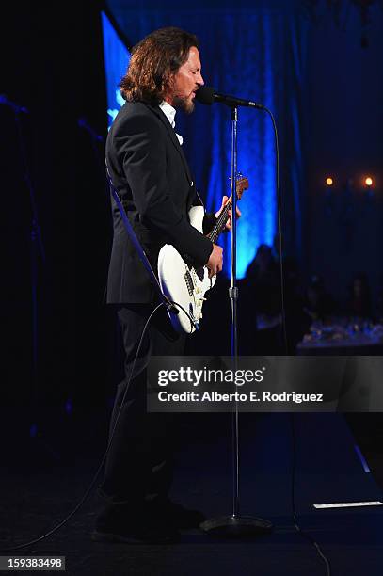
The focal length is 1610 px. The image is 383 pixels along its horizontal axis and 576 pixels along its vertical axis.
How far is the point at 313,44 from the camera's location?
75.4 ft

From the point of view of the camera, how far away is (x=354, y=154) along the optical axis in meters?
22.9

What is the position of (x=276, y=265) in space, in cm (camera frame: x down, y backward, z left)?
(-22, -1597, -84)

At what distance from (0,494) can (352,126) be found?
56.2 ft

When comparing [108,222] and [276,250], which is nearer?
[108,222]

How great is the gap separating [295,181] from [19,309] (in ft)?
39.5

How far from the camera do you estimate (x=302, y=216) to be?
2225cm

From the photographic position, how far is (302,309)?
490 inches

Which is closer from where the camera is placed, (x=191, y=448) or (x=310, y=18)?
(x=191, y=448)

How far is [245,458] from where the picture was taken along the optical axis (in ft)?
25.3

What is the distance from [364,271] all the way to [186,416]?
12503mm

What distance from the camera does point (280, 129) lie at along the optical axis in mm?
22437

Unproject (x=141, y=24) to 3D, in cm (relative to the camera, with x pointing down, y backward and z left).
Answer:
(-366, -2248, 69)

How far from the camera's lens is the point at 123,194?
524cm

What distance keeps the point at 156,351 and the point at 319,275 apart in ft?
56.9

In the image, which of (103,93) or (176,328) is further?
(103,93)

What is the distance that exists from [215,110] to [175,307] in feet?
56.7

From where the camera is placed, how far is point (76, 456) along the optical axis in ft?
25.5

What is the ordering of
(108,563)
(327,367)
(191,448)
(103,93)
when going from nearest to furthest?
(108,563) → (327,367) → (191,448) → (103,93)

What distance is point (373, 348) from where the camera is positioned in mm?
11695

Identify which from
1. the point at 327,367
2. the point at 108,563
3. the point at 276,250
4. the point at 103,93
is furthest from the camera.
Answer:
the point at 276,250

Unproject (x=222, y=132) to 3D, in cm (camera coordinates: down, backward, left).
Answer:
(-215, -2230, -43)

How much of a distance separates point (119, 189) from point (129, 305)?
378 millimetres
